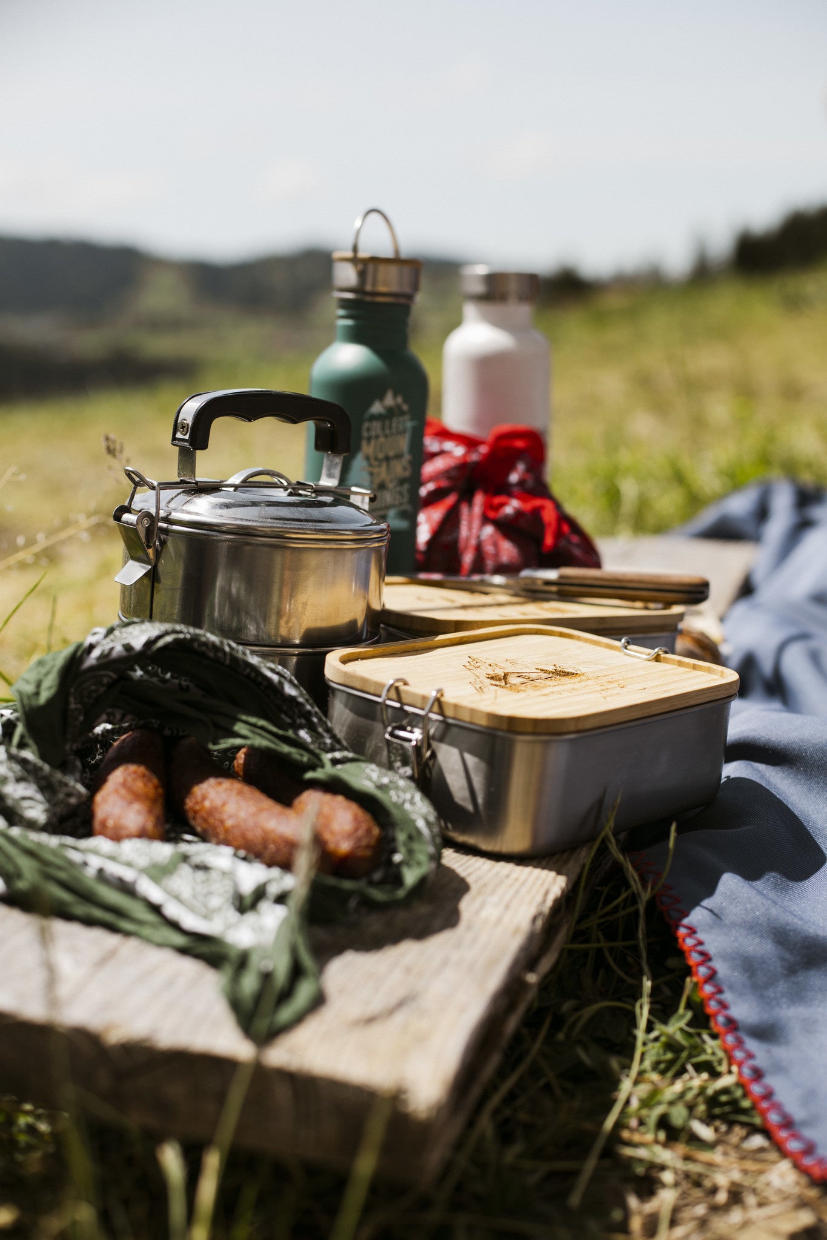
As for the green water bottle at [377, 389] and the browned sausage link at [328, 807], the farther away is the green water bottle.
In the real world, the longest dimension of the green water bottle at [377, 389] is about 0.22 m.
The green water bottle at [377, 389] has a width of 0.07 m.
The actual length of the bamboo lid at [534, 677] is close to 0.20 m.
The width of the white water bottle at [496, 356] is 0.08 m.
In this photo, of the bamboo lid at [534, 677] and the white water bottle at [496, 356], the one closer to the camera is the bamboo lid.
